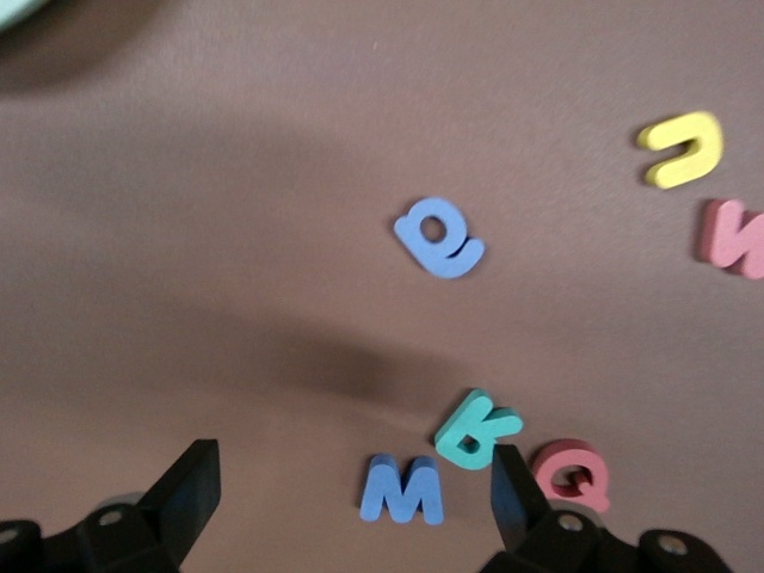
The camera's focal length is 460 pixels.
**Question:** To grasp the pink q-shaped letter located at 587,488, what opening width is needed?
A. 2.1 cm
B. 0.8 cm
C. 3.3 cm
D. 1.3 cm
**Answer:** C. 3.3 cm

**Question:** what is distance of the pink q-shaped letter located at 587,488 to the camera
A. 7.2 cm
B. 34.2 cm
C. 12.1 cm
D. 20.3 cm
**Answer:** D. 20.3 cm

